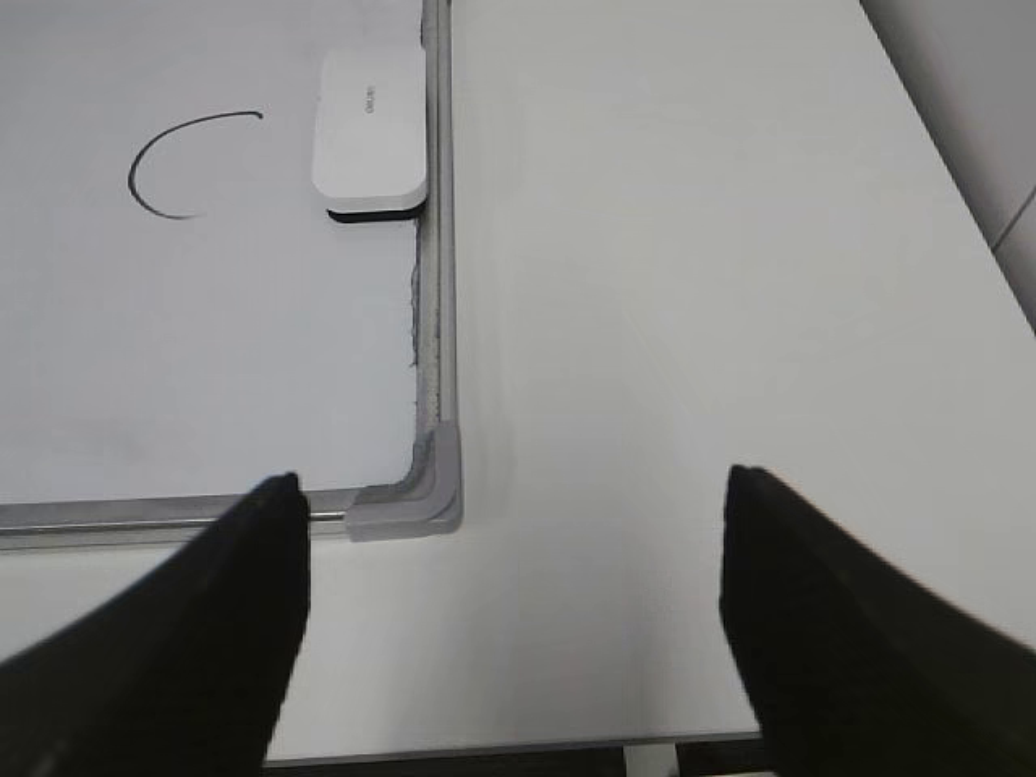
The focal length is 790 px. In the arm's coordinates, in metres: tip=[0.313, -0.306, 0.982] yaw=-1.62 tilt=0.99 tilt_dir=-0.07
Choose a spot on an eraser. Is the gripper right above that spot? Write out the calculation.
Eraser: at (373, 148)
Where the gripper would land: (490, 725)
Gap right in the image ≈ -0.064 m
Gap up in the image ≈ 0.286 m
Image right, in the arm's axes = (cos(yaw), sin(yaw)) = (cos(-1.62), sin(-1.62)) = (-0.049, -0.999)
Image up, in the arm's axes = (-sin(yaw), cos(yaw)) = (0.999, -0.049)
Move = gap right × image right + gap up × image up = -0.064 × (-0.049, -0.999) + 0.286 × (0.999, -0.049) = (0.289, 0.050) m
Target = tip + move = (0.313, -0.306) + (0.289, 0.050) = (0.602, -0.256) m
Distance to move = √(0.289² + 0.050²) = 0.293 m
Lined up (within 0.02 m)? 0.293 ≥ 0.02, so no
